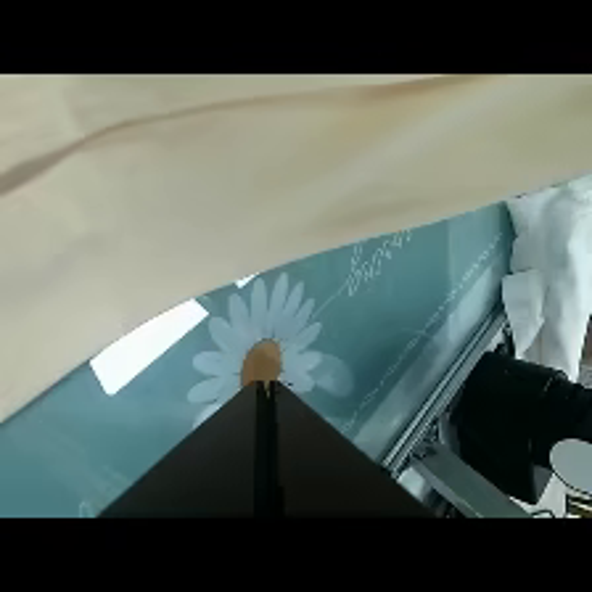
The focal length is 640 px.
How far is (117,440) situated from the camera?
0.327 metres

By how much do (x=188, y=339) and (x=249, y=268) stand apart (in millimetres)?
58

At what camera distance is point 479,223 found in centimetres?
59.8

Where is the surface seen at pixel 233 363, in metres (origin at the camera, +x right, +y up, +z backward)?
(-0.025, -0.034, -0.383)

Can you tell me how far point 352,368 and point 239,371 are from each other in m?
0.127

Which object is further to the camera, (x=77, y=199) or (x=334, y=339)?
(x=334, y=339)

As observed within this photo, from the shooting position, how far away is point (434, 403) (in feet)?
1.939

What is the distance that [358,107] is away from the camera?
0.419m

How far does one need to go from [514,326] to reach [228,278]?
41.4 centimetres

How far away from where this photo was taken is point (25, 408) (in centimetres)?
28.5

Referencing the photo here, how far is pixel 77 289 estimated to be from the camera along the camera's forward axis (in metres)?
0.294

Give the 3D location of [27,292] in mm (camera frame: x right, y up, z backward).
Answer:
(-107, 6, -275)

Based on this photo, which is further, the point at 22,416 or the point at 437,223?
the point at 437,223

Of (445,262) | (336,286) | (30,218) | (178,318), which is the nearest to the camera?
(30,218)

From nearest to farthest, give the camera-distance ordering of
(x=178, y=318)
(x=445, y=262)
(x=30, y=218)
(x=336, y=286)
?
(x=30, y=218)
(x=178, y=318)
(x=336, y=286)
(x=445, y=262)

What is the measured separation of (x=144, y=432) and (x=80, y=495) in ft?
0.147

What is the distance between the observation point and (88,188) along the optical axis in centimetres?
28.7

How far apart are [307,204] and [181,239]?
105mm

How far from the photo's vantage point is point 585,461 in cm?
53.2

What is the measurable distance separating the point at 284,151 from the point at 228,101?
0.175 feet

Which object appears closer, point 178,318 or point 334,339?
point 178,318

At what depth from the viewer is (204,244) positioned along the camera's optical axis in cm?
34.7

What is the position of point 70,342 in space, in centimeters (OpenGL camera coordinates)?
(-9.6, -1.7, -29.6)
